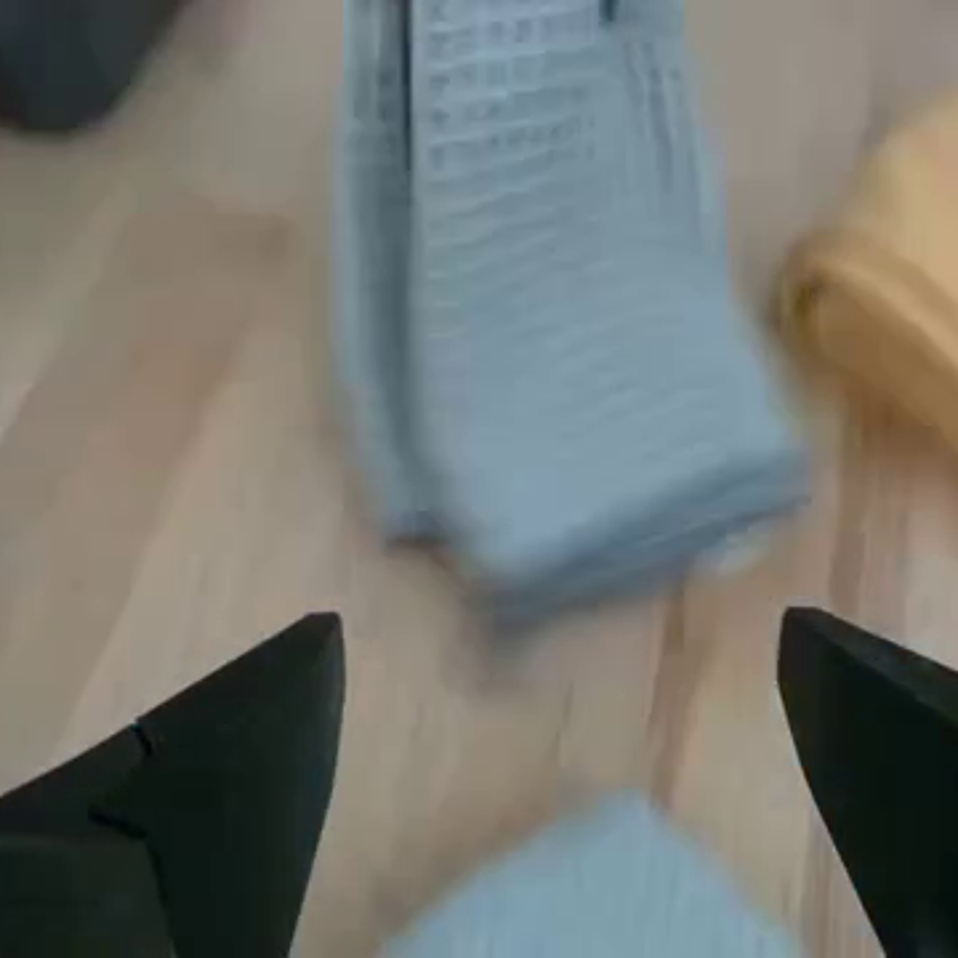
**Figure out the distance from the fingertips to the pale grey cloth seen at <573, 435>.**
around 12.8 centimetres

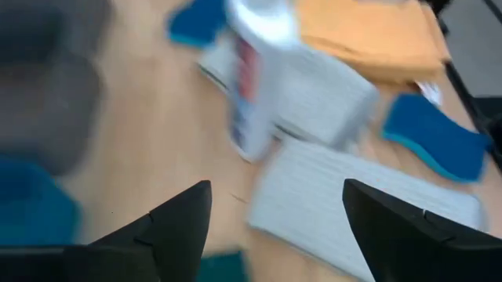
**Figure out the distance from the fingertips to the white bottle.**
around 8.3 centimetres

